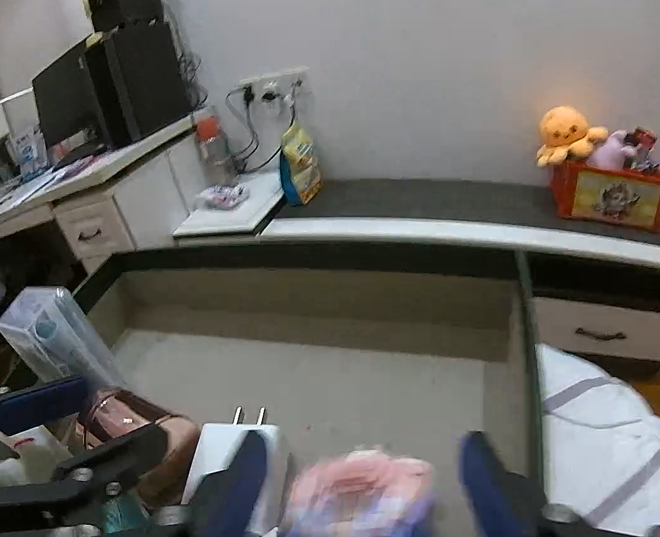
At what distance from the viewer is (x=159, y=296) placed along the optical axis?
0.852 feet

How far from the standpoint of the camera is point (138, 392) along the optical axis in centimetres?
21.2

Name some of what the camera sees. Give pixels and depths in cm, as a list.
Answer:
- pink brick model (361, 510): 10.6 cm

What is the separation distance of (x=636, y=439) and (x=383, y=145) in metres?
1.124

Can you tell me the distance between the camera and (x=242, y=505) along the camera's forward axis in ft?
0.271

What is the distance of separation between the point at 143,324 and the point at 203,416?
0.361 feet

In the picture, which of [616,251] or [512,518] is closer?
[512,518]

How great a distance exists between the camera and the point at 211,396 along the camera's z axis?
7.84 inches

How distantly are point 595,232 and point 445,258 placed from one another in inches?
33.81

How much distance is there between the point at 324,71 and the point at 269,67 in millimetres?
176

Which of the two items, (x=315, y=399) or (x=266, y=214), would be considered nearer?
(x=315, y=399)

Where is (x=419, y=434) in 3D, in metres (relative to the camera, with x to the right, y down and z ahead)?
(0.039, 0.073, 0.159)

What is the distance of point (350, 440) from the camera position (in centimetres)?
16.3

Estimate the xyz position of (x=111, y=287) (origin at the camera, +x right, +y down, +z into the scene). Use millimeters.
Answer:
(-159, 7, 253)

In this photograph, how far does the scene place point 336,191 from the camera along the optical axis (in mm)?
1168

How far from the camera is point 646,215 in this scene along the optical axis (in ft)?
2.526

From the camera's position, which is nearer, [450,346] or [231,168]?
[450,346]

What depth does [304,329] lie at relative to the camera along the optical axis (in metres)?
0.225
